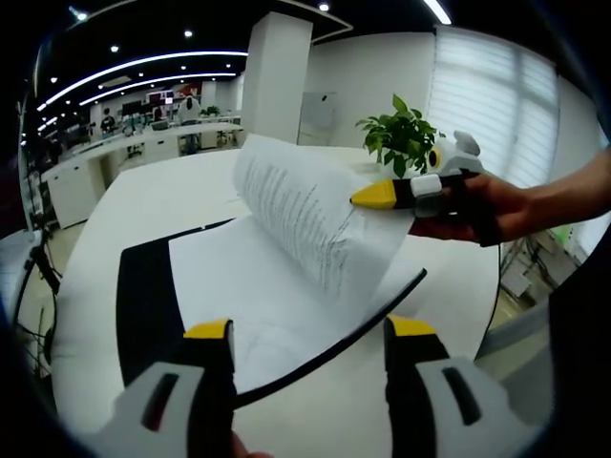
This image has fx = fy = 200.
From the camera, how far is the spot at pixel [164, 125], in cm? 270.2
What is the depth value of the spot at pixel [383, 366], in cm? 18.0
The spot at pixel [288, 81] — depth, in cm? 230.7
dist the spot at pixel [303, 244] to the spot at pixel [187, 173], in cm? 60.6
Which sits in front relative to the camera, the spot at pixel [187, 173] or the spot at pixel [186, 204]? spot at pixel [186, 204]
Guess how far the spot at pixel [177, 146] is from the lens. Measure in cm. 170.4
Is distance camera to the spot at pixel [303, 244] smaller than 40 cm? Yes.
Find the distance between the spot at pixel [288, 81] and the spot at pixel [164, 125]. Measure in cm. 246.7
